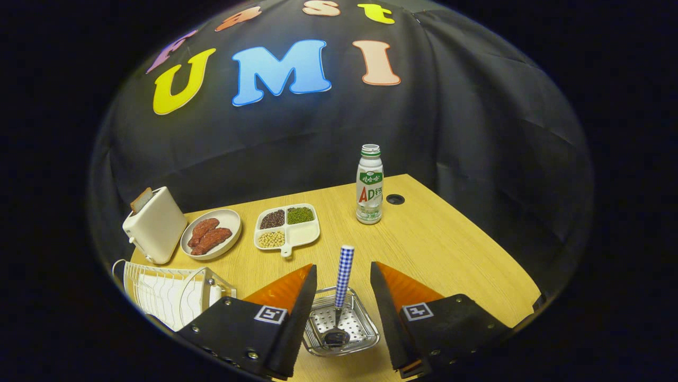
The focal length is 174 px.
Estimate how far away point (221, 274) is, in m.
0.26
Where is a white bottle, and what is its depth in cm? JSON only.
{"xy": [370, 185], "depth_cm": 32.0}
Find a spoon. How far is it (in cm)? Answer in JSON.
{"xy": [342, 284], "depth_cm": 13.0}
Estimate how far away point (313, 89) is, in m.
0.48
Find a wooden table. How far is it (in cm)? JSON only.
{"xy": [439, 250], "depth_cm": 28.4}
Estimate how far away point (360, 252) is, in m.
0.31
